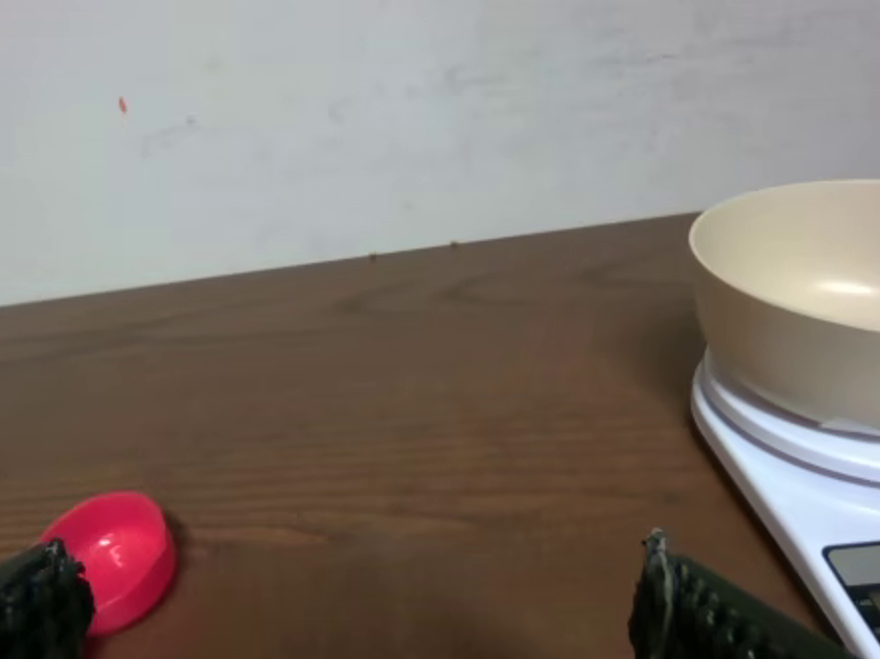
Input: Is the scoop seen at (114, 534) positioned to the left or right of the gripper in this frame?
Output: Left
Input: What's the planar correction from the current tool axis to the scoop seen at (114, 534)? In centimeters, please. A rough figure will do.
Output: Left: 12cm, down: 14cm
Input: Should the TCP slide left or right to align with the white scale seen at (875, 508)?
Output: Right
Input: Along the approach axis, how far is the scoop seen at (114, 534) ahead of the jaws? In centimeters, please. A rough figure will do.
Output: 17cm
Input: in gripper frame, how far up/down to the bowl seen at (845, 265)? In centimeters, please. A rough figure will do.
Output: Down: 4cm
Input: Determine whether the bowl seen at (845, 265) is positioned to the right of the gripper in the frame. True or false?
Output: True
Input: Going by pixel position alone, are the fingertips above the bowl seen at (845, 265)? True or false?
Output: False
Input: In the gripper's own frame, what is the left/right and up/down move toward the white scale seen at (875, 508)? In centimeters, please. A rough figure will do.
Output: Right: 21cm, down: 10cm
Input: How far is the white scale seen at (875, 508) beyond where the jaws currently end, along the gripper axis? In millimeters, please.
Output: 139mm
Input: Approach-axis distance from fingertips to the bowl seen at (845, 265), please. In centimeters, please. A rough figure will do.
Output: 27cm
